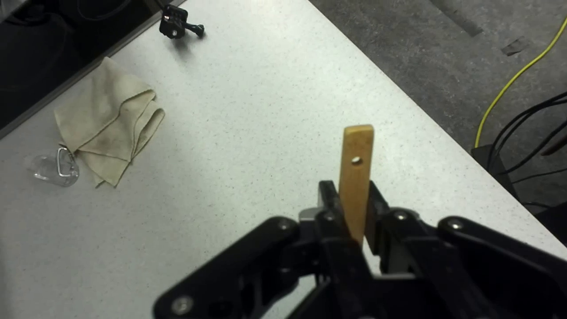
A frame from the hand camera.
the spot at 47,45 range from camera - 0.613 metres.
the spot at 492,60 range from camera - 1.258 metres.
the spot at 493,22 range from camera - 1.305 metres.
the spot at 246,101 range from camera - 0.442 metres.
